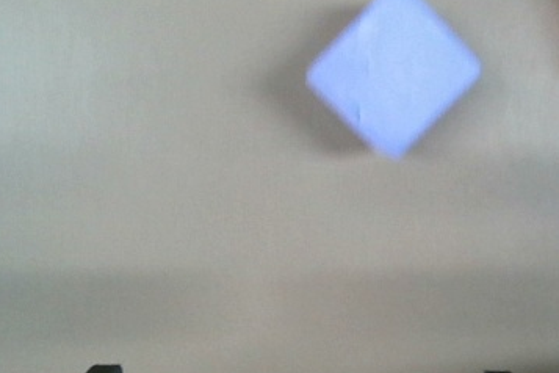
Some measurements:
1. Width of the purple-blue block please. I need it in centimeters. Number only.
6.5
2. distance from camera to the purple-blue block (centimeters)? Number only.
28.2
